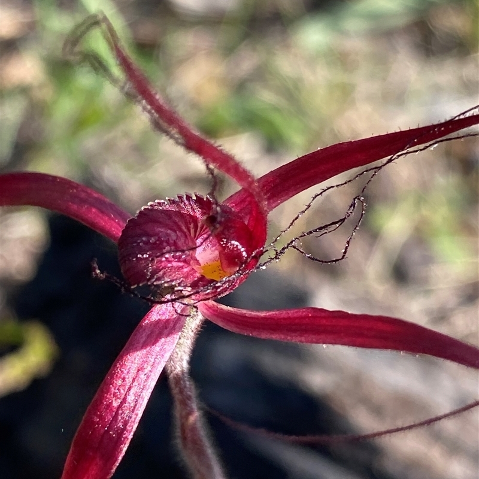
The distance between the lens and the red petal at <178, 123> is 11 cm.
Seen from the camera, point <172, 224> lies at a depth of 12 cm.
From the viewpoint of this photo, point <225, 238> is 12 cm away.
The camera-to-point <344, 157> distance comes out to 12 cm.
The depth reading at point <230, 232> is 12 cm.
